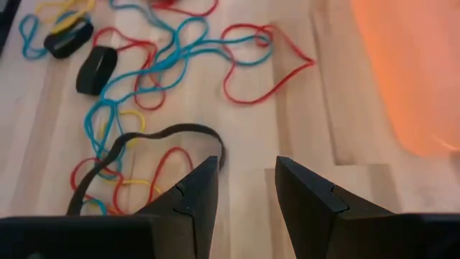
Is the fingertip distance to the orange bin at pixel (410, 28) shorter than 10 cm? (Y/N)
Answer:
N
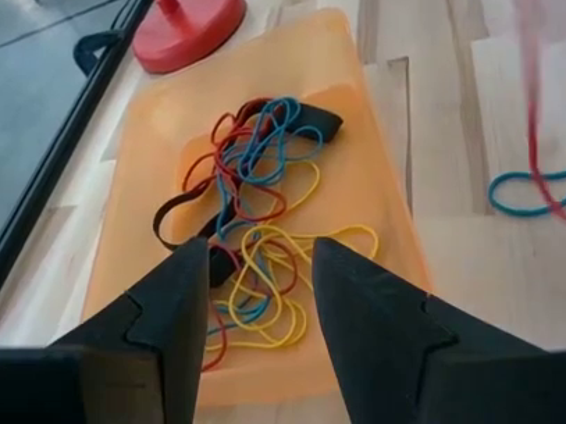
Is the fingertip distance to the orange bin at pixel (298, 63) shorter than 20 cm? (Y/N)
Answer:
N
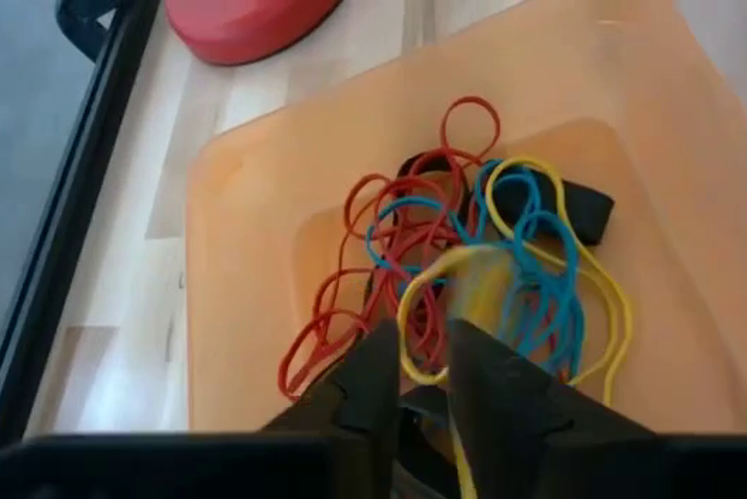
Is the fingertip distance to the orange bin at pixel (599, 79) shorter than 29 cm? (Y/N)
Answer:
Y
